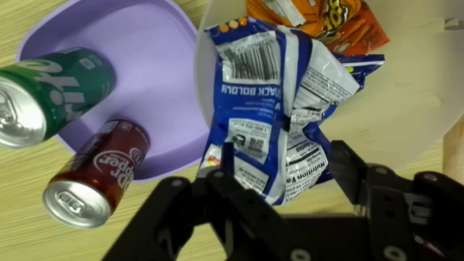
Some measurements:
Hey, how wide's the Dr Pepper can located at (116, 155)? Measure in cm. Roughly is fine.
6

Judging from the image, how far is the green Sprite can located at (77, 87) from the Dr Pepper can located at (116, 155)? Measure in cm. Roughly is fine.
7

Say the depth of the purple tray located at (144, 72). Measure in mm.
271

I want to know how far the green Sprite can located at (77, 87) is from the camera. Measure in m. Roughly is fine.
0.21

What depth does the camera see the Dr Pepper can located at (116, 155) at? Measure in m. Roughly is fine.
0.24

